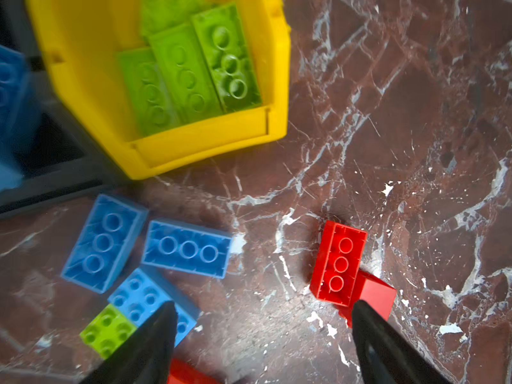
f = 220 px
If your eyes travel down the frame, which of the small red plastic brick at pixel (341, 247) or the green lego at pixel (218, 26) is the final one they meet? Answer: the small red plastic brick
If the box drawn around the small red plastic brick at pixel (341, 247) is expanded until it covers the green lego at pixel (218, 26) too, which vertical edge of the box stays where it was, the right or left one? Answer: right
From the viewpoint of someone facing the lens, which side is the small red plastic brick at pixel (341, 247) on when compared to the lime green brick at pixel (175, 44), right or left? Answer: left
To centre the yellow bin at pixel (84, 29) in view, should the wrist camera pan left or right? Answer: left
